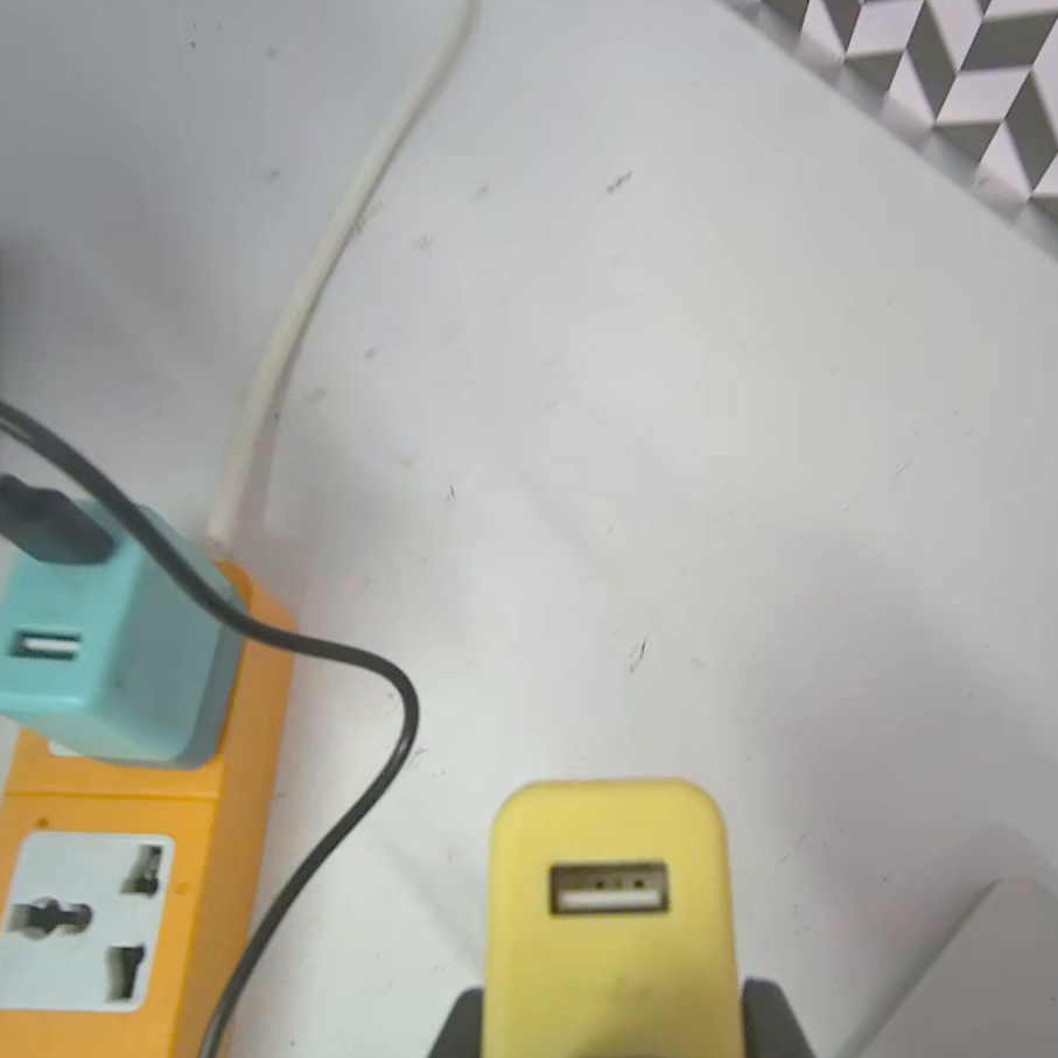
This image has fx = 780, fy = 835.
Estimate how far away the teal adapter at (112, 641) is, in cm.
15.9
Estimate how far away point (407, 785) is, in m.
0.214
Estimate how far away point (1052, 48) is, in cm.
26.8
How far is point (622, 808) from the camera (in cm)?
7.9
